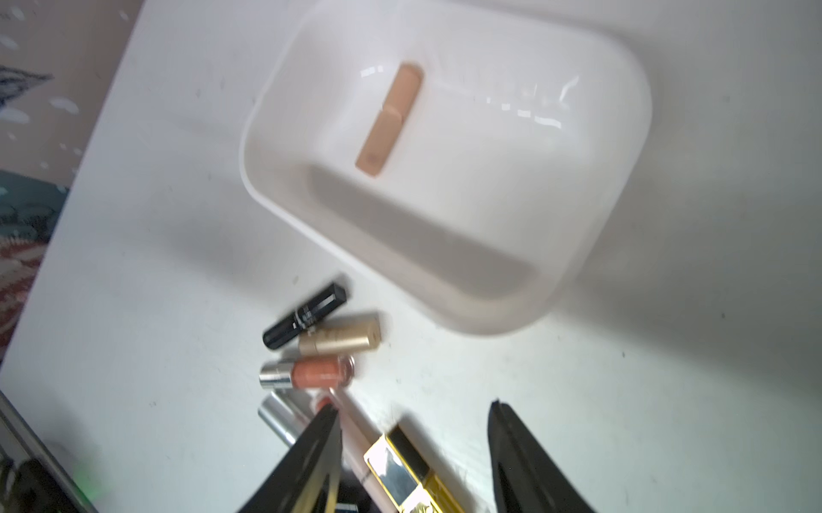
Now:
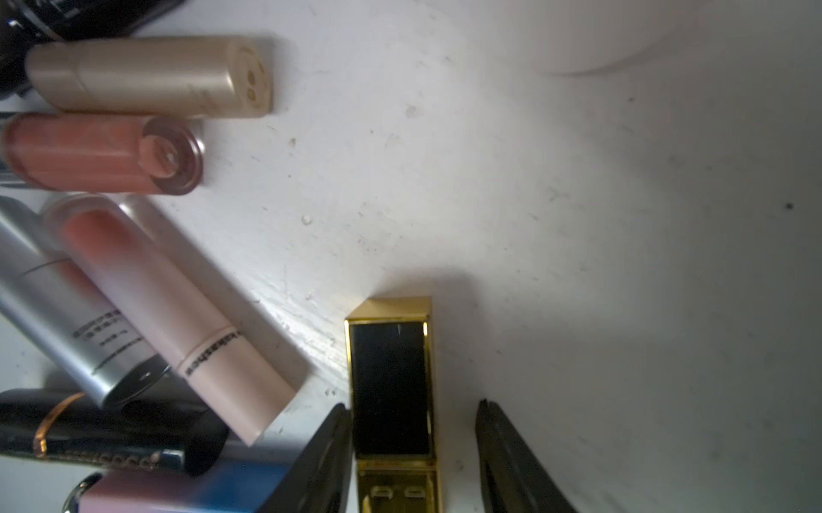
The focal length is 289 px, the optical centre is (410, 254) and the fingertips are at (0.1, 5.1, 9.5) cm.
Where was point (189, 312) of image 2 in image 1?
[355, 436]
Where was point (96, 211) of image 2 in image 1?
[324, 397]
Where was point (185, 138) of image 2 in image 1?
[349, 360]
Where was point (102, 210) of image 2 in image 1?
[326, 396]
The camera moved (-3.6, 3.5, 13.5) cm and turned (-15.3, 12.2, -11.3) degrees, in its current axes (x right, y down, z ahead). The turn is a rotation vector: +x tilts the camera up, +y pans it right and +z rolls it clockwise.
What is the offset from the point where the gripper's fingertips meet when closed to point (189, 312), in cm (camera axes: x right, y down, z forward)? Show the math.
Same point in image 1: (355, 436)
Lens distortion: small
Corrected for the turn = (355, 436) rotated by (15.3, -12.2, 11.3) degrees = (272, 332)
Shift in x = 272 − 189 = 83 px
Pixels from centre = 272 − 410 = -138 px
Depth = (focal length × move right − pixels from centre × move ahead) ÷ shift = (289 × (-3.6) − (-138) × 13.5) ÷ 83 = (-1040.4 − (-1863)) ÷ 83 = 822.6 ÷ 83 = 9.9 cm
Right of the camera = (x − centre x) × depth ÷ focal length = (189 − 410) × 9.9 ÷ 289 = -7.6 cm
Down from the camera = (y − centre y) × depth ÷ focal length = (312 − 254) × 9.9 ÷ 289 = 2.0 cm
From the fingertips = (right, down, depth) − fingertips = (-7.6, 2.0, 9.9) − (0.1, 5.1, 9.5) = (-7.7, -3.1, 0.4) cm
If I closed now, would that point be between the fingertips? no
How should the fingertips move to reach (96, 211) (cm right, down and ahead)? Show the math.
Same point in image 1: (324, 397)
Lens distortion: small
Corrected for the turn = (324, 397) rotated by (15.3, -12.2, 11.3) degrees = (242, 294)
Shift in x = 242 − 96 = 146 px
Pixels from centre = 242 − 410 = -168 px
Depth = (focal length × move right − pixels from centre × move ahead) ÷ shift = (289 × (-3.6) − (-168) × 13.5) ÷ 146 = (-1040.4 − (-2268)) ÷ 146 = 1227.6 ÷ 146 = 8.4 cm
Right of the camera = (x − centre x) × depth ÷ focal length = (96 − 410) × 8.4 ÷ 289 = -9.1 cm
Down from the camera = (y − centre y) × depth ÷ focal length = (211 − 254) × 8.4 ÷ 289 = -1.2 cm
From the fingertips = (right, down, depth) − fingertips = (-9.1, -1.2, 8.4) − (0.1, 5.1, 9.5) = (-9.2, -6.3, -1.1) cm
If I closed now, would that point be between the fingertips? no
